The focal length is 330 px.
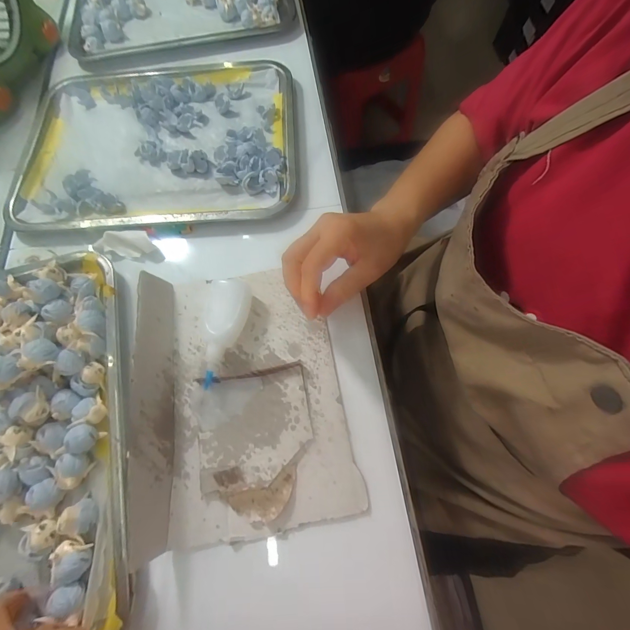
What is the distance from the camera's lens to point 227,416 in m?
0.309

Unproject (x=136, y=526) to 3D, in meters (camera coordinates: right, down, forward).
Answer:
(-0.131, 0.152, 0.250)

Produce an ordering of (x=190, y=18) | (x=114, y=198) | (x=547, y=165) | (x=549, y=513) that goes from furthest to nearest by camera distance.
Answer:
(x=190, y=18)
(x=114, y=198)
(x=549, y=513)
(x=547, y=165)

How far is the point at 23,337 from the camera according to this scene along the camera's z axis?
28.7 centimetres

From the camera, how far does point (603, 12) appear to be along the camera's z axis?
0.198 m

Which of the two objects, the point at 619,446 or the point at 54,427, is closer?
the point at 619,446

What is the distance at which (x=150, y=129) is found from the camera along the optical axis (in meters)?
0.407

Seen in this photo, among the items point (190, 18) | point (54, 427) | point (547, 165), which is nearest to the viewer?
point (547, 165)

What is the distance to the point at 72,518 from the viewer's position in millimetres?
270

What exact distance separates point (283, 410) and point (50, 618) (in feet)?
0.716

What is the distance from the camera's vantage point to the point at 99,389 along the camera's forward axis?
31.3cm

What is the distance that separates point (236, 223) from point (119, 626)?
352 millimetres

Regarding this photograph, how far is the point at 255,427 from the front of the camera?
1.005 feet

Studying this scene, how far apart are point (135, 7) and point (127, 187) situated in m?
0.344

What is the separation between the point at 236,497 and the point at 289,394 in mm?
93

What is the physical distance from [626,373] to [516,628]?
45.4cm

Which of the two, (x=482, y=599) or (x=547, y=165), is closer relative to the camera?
(x=547, y=165)

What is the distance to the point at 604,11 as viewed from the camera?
0.197 metres

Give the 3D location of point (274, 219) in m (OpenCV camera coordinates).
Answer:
(-0.049, -0.112, 0.374)

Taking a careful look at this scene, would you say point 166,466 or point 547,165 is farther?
point 166,466

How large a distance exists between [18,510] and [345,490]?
267 mm

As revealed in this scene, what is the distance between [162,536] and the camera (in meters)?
0.270

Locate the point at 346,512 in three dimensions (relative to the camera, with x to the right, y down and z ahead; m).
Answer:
(0.024, 0.158, 0.288)
